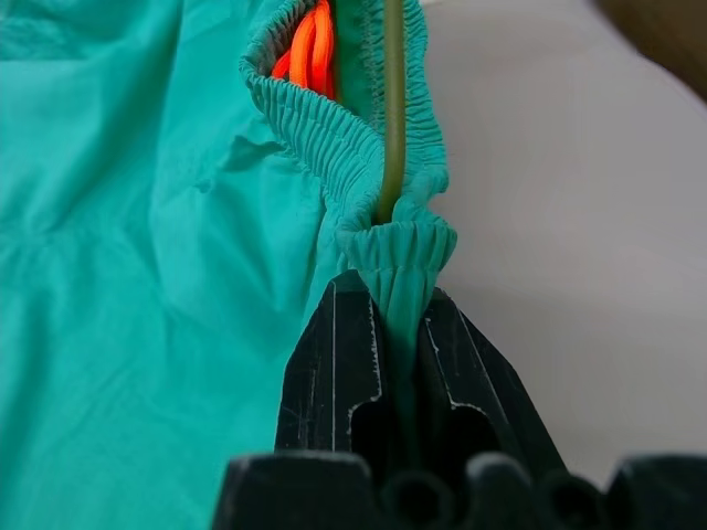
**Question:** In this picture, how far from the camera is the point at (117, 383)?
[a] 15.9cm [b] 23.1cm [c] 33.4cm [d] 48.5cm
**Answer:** a

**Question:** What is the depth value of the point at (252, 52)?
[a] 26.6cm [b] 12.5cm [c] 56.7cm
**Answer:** b

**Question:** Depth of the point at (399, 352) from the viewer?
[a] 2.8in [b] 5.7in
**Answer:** a

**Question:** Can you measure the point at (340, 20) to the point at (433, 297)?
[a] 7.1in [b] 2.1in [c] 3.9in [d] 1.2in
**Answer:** c

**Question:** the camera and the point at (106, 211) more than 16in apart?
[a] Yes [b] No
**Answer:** b

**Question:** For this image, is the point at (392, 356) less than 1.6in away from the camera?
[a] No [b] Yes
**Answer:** a

